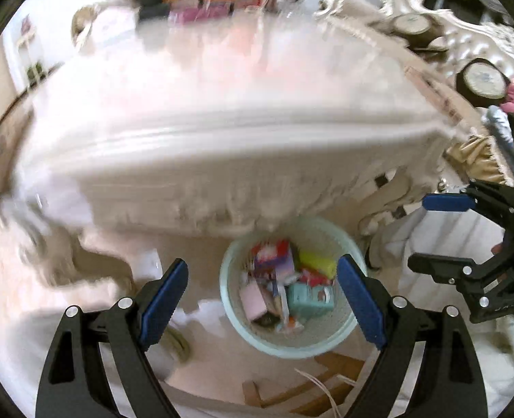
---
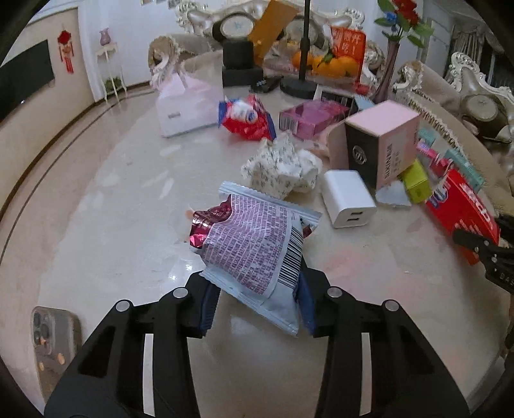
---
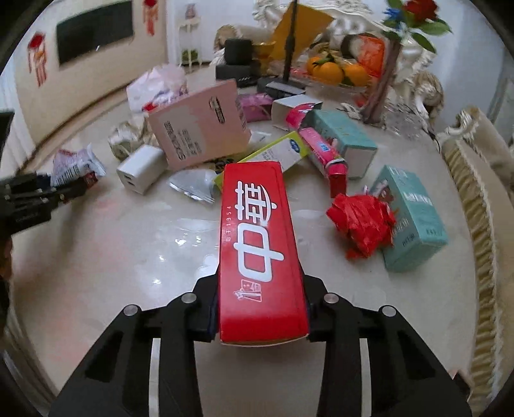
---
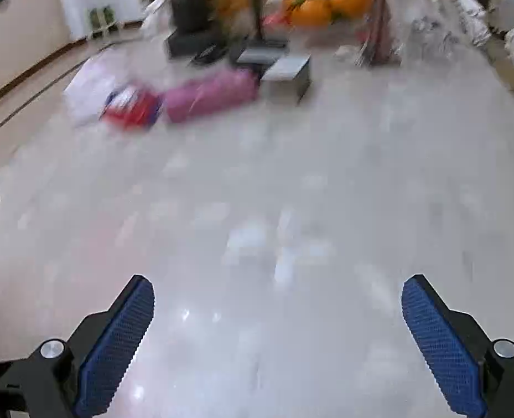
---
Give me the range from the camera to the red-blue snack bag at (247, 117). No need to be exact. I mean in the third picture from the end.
22 centimetres

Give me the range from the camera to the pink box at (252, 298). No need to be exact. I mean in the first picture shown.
36 centimetres

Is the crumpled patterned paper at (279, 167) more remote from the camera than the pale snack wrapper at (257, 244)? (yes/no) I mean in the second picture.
Yes

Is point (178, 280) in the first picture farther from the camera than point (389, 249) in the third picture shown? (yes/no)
No

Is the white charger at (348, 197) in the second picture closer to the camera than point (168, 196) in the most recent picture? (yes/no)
Yes

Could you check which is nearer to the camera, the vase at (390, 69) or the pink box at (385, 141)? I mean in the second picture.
The pink box

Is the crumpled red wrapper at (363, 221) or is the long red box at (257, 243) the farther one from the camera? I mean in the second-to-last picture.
The crumpled red wrapper

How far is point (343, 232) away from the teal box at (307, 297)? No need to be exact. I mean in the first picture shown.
14 centimetres

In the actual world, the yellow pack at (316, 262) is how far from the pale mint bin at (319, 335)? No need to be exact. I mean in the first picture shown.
15 centimetres

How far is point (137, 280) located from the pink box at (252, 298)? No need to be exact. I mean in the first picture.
34 centimetres

